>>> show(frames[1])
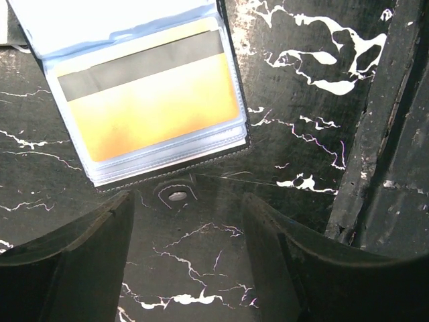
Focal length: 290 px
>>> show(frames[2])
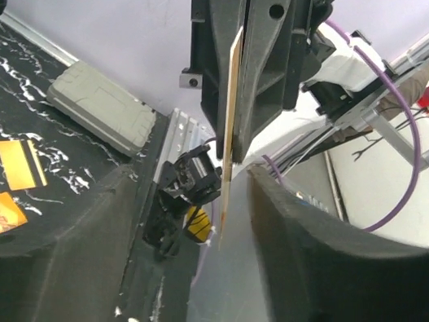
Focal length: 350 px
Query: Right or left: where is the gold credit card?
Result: left
